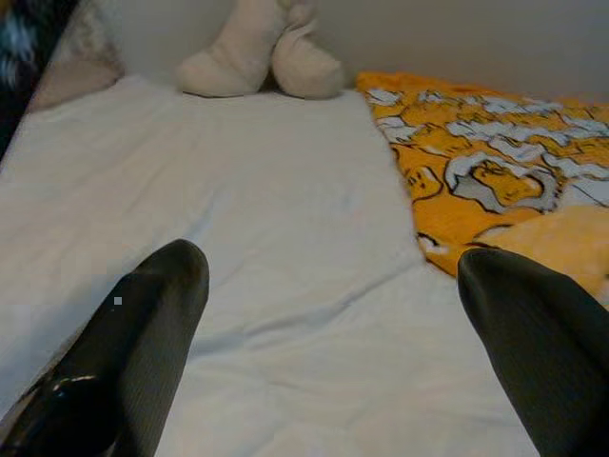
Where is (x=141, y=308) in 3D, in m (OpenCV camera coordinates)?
(-0.028, 0.014, 0.067)

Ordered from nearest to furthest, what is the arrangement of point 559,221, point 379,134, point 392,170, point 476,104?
point 559,221
point 392,170
point 379,134
point 476,104

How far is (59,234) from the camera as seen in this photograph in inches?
16.73

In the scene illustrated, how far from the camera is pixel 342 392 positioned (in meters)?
0.275

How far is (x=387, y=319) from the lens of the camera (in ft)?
1.107

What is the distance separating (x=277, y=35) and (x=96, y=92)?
1.552ft

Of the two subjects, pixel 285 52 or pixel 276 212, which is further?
pixel 285 52

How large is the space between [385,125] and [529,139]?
0.905 ft

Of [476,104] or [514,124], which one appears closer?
[514,124]

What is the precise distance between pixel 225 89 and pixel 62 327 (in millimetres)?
817

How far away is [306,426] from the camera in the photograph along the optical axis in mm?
252

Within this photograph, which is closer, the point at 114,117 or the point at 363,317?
the point at 363,317

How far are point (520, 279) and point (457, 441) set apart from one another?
219 millimetres

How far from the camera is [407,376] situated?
0.288 m

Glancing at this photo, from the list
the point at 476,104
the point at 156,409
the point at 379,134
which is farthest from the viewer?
the point at 476,104

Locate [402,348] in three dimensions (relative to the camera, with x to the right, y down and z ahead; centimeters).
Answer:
(7.9, 9.7, 31.0)

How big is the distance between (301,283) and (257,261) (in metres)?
0.056

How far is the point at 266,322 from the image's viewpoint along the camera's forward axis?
0.326 m

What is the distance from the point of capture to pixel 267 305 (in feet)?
1.128

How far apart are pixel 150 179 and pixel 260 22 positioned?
0.621 metres

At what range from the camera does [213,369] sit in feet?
0.931

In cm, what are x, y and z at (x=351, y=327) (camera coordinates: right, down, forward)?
(4.0, 8.4, 32.8)

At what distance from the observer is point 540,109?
98.7 centimetres
